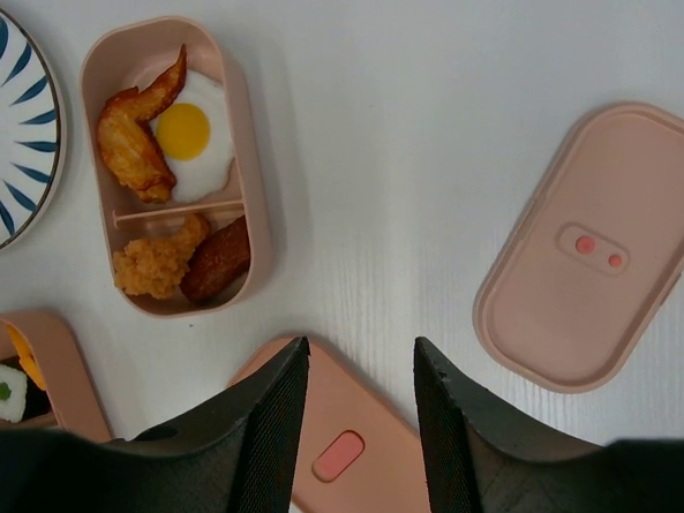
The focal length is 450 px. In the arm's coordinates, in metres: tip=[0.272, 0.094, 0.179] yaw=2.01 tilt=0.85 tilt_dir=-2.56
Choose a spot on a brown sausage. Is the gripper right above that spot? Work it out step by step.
Brown sausage: pixel (222, 258)
Going straight down, the gripper lands at: (398, 301)
Gap right in the image ~ -0.118 m
Gap up in the image ~ 0.029 m
Image right, in the arm's axes = (cos(yaw), sin(yaw)) = (cos(2.01), sin(2.01)) = (-0.425, 0.905)
Image up, in the arm's axes = (-sin(yaw), cos(yaw)) = (-0.905, -0.425)
Move = gap right * image right + gap up * image up = -0.118 * (-0.425, 0.905) + 0.029 * (-0.905, -0.425) = (0.024, -0.119) m
New position = tip + move = (0.272, 0.094) + (0.024, -0.119) = (0.296, -0.025) m
Distance to move = sqrt(0.024**2 + (-0.119)**2) = 0.121 m
Lined up (within 0.02 m)? 0.121 >= 0.02, so no
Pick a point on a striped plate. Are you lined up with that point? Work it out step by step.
Striped plate: pixel (31, 108)
Going straight down, the gripper lands at: (398, 301)
Gap right in the image ~ -0.277 m
Gap up in the image ~ 0.140 m
Image right, in the arm's axes = (cos(yaw), sin(yaw)) = (cos(2.01), sin(2.01)) = (-0.425, 0.905)
Image up, in the arm's axes = (-sin(yaw), cos(yaw)) = (-0.905, -0.425)
Move = gap right * image right + gap up * image up = -0.277 * (-0.425, 0.905) + 0.140 * (-0.905, -0.425) = (-0.009, -0.310) m
New position = tip + move = (0.272, 0.094) + (-0.009, -0.310) = (0.263, -0.216) m
Distance to move = sqrt((-0.009)**2 + (-0.310)**2) = 0.310 m
Lined up (within 0.02 m)? 0.310 >= 0.02, so no
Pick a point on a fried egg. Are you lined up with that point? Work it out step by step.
Fried egg: pixel (193, 129)
Going straight down, the gripper lands at: (398, 301)
Gap right in the image ~ -0.144 m
Gap up in the image ~ 0.119 m
Image right, in the arm's axes = (cos(yaw), sin(yaw)) = (cos(2.01), sin(2.01)) = (-0.425, 0.905)
Image up, in the arm's axes = (-sin(yaw), cos(yaw)) = (-0.905, -0.425)
Move = gap right * image right + gap up * image up = -0.144 * (-0.425, 0.905) + 0.119 * (-0.905, -0.425) = (-0.046, -0.181) m
New position = tip + move = (0.272, 0.094) + (-0.046, -0.181) = (0.226, -0.087) m
Distance to move = sqrt((-0.046)**2 + (-0.181)**2) = 0.187 m
Lined up (within 0.02 m)? 0.187 >= 0.02, so no
